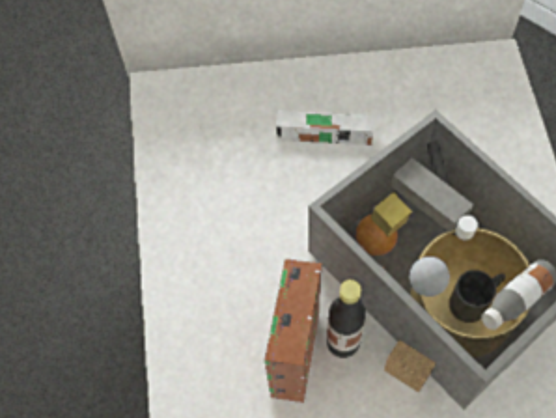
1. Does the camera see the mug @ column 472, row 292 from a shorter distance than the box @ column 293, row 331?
no
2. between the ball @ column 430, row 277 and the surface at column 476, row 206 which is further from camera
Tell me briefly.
That would be the surface at column 476, row 206.
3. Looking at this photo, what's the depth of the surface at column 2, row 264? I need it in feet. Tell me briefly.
It's roughly 7.3 feet from the lens.
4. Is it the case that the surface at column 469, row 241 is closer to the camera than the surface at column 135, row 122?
yes
